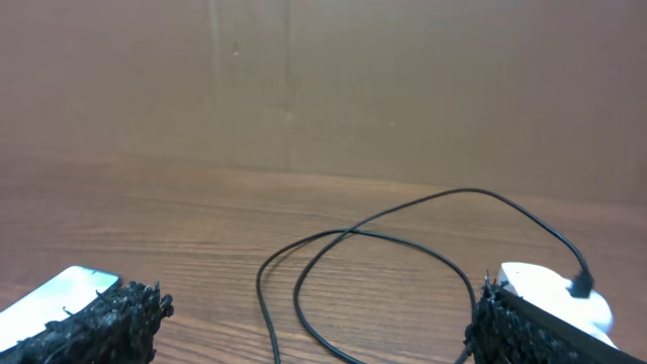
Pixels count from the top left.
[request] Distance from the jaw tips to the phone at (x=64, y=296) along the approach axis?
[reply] The fingertips would draw even with the phone at (x=64, y=296) after a forward move of 180 millimetres.
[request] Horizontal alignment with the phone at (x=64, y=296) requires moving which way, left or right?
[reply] To line up with the phone at (x=64, y=296), the gripper must shift left.
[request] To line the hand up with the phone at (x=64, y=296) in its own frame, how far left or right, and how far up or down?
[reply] To line the gripper up with the phone at (x=64, y=296) in its own frame, it should move 265 millimetres to the left and 176 millimetres down.
